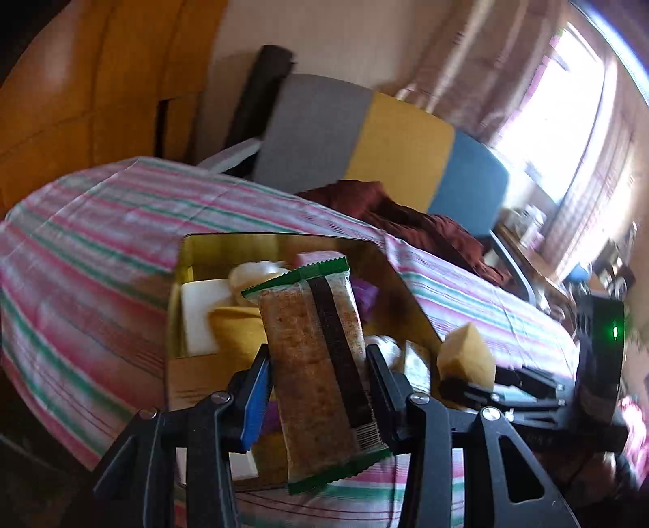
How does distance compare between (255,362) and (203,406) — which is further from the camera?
(255,362)

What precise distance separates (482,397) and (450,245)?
0.568 meters

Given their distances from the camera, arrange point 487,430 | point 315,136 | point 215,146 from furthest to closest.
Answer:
1. point 215,146
2. point 315,136
3. point 487,430

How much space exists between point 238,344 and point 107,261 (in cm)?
28.5

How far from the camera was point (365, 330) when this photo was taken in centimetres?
31.0

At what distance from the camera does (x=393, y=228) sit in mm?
602

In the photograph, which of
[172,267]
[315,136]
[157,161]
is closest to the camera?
[172,267]

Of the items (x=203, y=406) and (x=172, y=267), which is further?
(x=172, y=267)

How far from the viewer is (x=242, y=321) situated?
159 mm

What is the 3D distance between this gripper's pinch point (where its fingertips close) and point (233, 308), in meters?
0.068

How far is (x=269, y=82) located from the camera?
818 mm

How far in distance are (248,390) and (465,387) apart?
155 millimetres

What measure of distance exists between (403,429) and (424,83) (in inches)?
52.52

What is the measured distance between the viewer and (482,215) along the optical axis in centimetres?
95.6

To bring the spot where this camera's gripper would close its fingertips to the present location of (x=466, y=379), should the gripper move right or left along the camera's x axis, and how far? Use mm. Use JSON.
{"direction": "right", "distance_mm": 110}

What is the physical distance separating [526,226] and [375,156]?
1004mm

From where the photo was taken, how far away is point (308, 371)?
0.103m

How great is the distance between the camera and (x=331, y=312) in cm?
11.6

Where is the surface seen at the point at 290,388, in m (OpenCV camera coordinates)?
(-0.012, 0.045, 0.100)

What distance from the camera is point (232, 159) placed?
2.324 feet

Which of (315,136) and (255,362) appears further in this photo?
(315,136)

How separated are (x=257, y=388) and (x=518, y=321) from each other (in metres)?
0.667

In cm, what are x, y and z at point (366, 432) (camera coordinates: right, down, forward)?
(2.0, 6.2, 8.9)

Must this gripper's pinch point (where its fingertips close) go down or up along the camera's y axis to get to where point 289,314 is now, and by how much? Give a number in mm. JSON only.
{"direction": "up", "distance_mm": 20}

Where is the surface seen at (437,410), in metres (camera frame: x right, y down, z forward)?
(0.038, 0.040, 0.066)

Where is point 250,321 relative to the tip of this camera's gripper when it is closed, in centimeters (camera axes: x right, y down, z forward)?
(-4.6, -1.0, 3.1)

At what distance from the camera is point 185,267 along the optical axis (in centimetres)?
28.1
